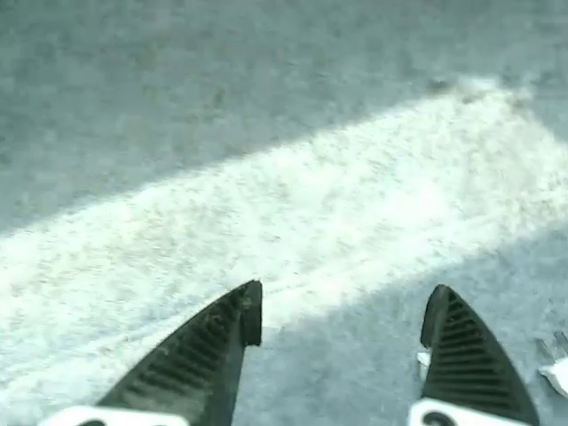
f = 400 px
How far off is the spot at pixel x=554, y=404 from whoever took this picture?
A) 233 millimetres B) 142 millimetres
A
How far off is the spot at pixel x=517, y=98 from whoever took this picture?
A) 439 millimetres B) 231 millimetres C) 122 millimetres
B
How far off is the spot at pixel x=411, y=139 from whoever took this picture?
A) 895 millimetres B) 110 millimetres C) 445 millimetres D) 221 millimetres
D
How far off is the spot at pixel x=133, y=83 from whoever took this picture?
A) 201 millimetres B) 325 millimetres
A
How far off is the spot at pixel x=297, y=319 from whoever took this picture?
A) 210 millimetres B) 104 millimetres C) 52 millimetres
A
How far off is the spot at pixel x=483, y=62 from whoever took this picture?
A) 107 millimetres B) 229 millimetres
B
